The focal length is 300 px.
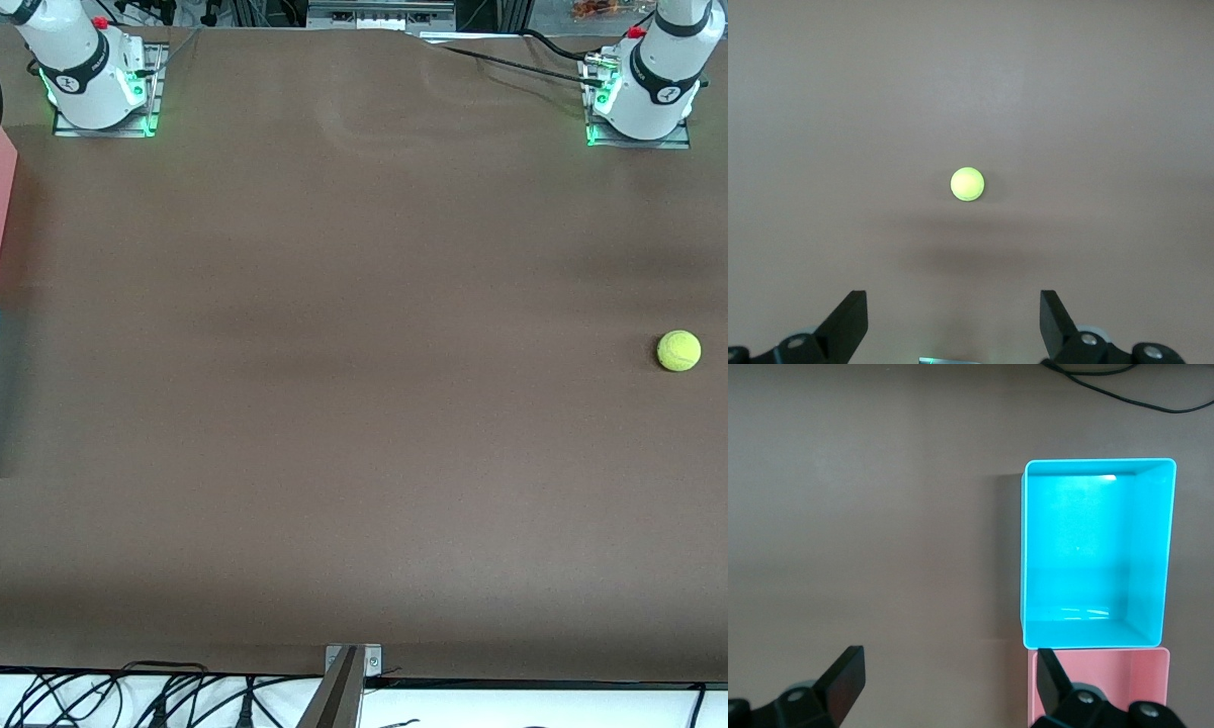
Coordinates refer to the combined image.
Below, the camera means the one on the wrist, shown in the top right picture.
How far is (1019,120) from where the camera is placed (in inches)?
22.53

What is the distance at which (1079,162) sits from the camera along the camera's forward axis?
581 millimetres

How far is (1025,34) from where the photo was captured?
1.789 ft

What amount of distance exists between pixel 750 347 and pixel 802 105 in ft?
1.811

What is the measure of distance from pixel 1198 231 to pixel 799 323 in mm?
868

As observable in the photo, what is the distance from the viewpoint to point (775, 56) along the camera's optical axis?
567 millimetres

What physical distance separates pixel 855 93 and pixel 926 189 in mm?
234

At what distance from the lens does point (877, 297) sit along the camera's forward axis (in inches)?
25.03

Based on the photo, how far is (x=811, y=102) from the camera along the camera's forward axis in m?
0.578

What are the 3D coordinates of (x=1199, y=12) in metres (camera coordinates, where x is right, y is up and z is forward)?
(0.407, 0.312, 0.529)

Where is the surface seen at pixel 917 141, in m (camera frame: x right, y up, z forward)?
(-0.111, 0.087, 0.584)

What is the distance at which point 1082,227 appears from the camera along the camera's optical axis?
600 mm

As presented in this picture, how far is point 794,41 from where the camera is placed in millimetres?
562

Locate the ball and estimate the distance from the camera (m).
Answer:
(967, 184), 0.564 m

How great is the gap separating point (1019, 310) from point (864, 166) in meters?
0.446
